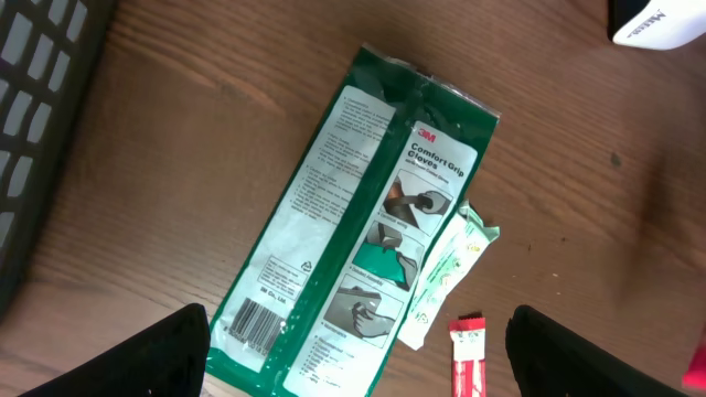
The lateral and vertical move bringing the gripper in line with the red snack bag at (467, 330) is 0.100 m right and 0.173 m down.
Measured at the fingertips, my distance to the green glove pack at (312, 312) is 0.192 m.
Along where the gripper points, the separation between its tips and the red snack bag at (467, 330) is 0.164 m.
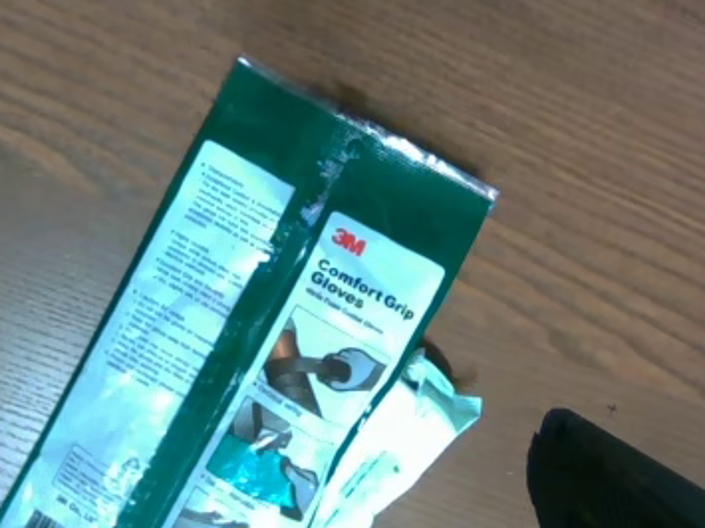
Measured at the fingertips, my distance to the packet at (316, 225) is 0.208 m.
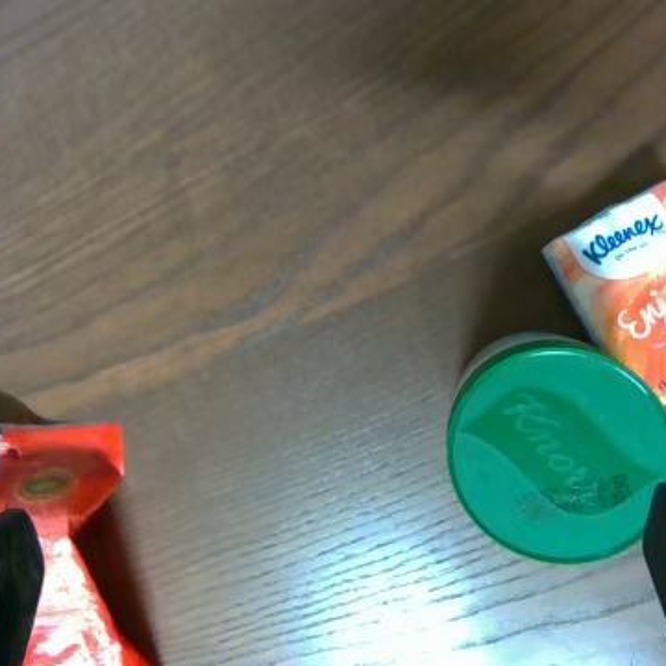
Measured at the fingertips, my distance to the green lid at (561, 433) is 0.102 m.
